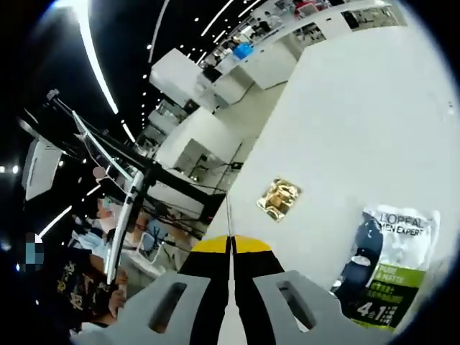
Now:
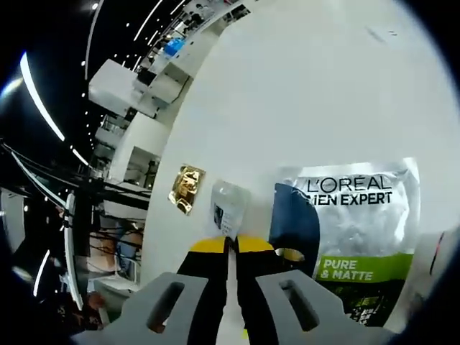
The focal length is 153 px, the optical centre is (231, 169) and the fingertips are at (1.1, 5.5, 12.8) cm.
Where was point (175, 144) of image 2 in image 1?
[263, 152]
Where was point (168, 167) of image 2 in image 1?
[253, 174]
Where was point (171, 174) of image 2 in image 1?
[259, 181]
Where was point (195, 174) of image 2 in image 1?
[291, 189]
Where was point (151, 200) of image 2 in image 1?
[230, 200]
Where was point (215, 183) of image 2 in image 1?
[310, 200]
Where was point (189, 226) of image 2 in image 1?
[278, 232]
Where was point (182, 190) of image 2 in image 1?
[275, 199]
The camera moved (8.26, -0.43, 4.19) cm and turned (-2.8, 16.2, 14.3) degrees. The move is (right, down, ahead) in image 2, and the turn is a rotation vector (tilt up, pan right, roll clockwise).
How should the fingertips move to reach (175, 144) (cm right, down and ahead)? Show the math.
In image 1: (263, 152)
Lens distortion: too large to triangulate
Depth by eye ~ 29.3 cm
Right of the camera ~ -11.3 cm
Down from the camera ~ -5.3 cm
Offset = (right, down, depth) - fingertips = (-11.3, -5.3, 29.3) - (1.1, 5.5, 12.8) = (-12.4, -10.8, 16.5) cm
Between the fingers? no
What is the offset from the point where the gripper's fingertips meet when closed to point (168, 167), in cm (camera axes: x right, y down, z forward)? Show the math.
In image 1: (253, 174)
Lens distortion: too large to triangulate
Depth by eye ~ 28.0 cm
Right of the camera ~ -12.3 cm
Down from the camera ~ -0.6 cm
Offset = (right, down, depth) - fingertips = (-12.3, -0.6, 28.0) - (1.1, 5.5, 12.8) = (-13.4, -6.1, 15.2) cm
Between the fingers? no
